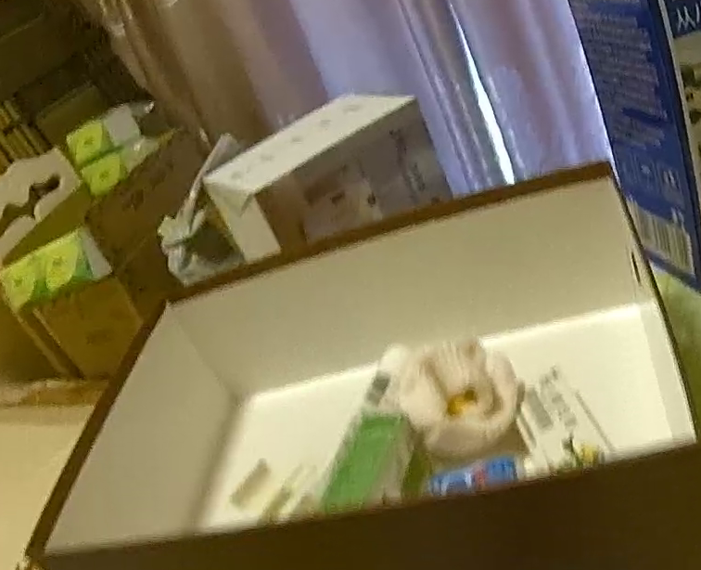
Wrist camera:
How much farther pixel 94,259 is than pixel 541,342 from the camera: 27.0 inches.
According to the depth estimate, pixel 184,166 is 55.4 inches from the camera.
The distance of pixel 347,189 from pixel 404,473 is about 12.2 inches.
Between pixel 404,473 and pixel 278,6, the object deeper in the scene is pixel 278,6.
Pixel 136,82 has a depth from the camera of 76.3 inches.
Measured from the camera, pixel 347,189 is 24.1 inches away.
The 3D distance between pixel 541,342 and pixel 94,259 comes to 35.6 inches.
